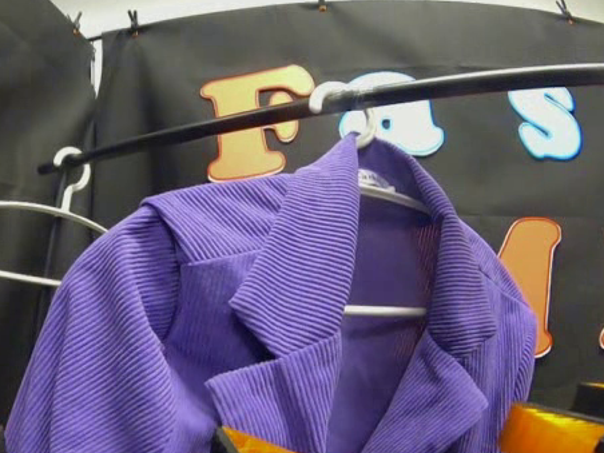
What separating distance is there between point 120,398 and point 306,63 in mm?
915

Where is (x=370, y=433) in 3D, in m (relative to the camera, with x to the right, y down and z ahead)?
(0.070, 0.175, 0.299)

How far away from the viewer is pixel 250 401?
0.243 metres

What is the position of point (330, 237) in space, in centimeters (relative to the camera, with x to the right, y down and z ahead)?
(1.9, 0.8, 28.1)

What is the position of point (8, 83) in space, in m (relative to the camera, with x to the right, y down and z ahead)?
(-0.520, -0.322, 0.621)

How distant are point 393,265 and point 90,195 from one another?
79.7cm

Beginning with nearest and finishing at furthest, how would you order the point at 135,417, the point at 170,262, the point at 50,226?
the point at 135,417 → the point at 170,262 → the point at 50,226

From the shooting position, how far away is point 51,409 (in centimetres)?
22.3

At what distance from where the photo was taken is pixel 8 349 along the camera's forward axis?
0.582m

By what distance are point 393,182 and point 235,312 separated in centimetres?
16.8

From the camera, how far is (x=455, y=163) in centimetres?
83.8

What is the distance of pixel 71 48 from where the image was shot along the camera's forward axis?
86.0cm

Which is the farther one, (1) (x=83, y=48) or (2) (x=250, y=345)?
(1) (x=83, y=48)

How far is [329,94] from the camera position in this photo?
1.063ft

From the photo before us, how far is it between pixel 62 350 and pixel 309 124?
766 millimetres

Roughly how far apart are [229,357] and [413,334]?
0.148m

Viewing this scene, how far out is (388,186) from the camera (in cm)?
33.1

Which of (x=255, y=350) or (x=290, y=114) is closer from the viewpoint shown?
(x=255, y=350)

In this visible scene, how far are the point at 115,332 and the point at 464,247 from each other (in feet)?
0.836

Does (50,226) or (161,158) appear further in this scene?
(161,158)

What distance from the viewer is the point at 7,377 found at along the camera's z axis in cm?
56.9

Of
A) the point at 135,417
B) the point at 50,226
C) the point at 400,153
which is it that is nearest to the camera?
the point at 135,417

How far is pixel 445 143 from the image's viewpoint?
0.851m
